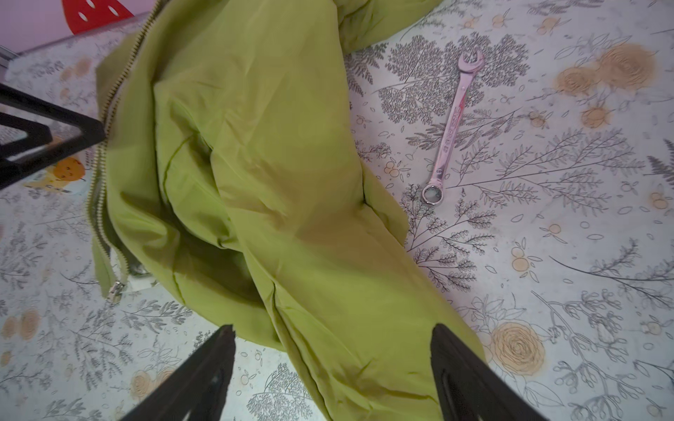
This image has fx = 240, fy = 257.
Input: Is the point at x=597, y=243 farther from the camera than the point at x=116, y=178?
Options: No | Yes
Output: No
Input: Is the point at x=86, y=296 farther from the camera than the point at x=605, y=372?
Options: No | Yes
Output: Yes
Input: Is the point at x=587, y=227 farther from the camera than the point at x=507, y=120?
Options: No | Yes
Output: No
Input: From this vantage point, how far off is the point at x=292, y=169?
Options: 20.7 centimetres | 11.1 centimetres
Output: 20.7 centimetres
